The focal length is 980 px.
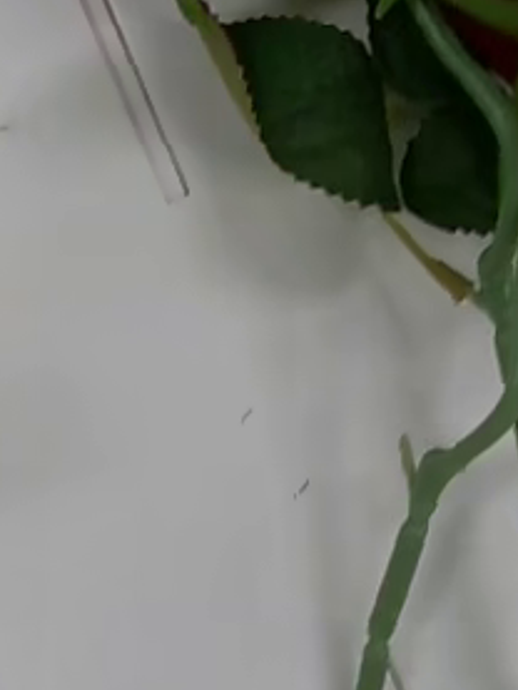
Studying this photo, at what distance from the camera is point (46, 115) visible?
203 mm

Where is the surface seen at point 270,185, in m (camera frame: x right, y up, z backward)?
(0.002, 0.032, -0.207)

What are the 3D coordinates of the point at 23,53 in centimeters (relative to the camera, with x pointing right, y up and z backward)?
(-4.7, 5.8, -20.3)

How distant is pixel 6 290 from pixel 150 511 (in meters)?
0.06

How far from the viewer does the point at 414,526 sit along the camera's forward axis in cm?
21.0

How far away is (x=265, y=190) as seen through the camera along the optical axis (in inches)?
8.16

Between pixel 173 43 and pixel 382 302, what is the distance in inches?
2.66

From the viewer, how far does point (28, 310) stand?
0.664 ft

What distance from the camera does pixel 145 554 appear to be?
0.671ft

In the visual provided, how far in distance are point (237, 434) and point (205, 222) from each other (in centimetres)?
4.4

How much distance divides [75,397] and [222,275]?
40 millimetres

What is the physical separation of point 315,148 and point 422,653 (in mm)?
109

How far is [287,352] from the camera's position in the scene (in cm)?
20.7

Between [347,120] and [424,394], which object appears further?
[424,394]

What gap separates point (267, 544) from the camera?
0.21 meters

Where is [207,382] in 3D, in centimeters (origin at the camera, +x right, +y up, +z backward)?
(-1.1, -0.8, -20.6)

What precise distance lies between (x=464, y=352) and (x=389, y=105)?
0.05 m

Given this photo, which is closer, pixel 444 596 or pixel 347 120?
pixel 347 120

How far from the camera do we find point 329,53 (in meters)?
0.19

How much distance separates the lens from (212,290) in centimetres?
20.6
